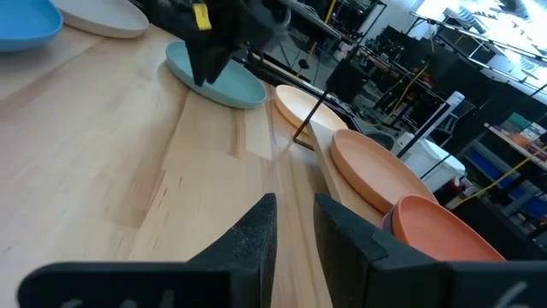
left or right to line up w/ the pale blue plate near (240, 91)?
Left

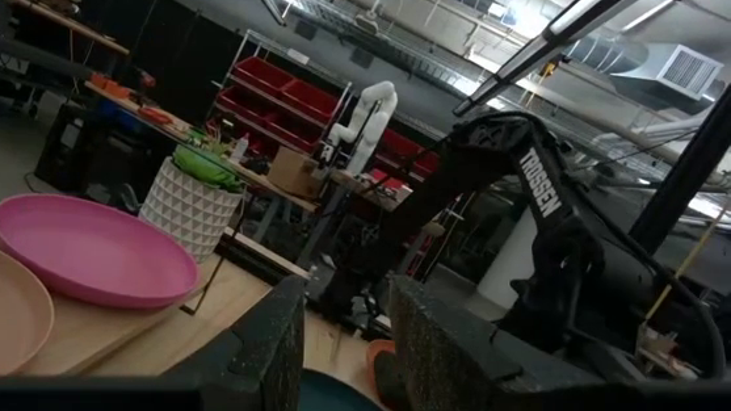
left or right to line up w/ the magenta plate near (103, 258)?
Left

